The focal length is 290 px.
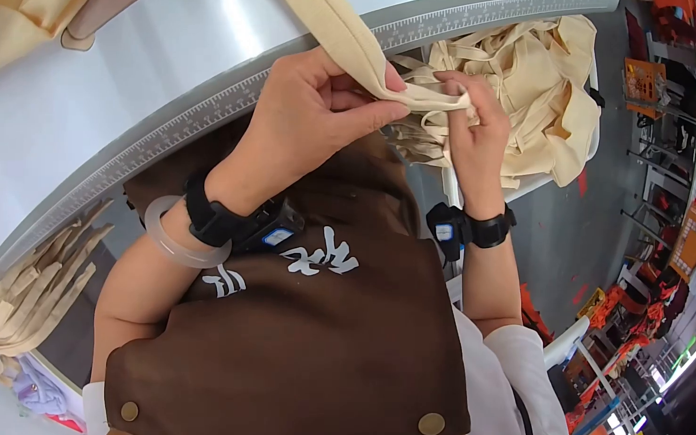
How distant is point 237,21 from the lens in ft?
0.528

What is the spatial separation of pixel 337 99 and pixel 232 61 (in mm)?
83

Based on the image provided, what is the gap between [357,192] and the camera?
35.6 cm

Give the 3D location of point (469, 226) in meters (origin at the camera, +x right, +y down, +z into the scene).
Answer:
(0.134, 0.012, 0.300)

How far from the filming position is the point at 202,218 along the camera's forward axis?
0.180 m

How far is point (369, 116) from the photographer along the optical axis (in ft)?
0.575

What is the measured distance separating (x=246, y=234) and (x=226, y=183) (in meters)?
0.055

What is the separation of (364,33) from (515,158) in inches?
24.69

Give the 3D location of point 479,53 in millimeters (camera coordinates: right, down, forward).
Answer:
(279, -321, 479)

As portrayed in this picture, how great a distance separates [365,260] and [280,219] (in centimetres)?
7.2

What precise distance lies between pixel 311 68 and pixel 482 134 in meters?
0.161

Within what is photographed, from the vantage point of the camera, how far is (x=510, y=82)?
563 mm

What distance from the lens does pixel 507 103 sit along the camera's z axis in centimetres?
59.1

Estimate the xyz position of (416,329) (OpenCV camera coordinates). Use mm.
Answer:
(43, 69, 167)

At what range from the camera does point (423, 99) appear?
0.187m

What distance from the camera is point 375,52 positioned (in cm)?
14.5

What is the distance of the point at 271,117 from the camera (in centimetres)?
15.8
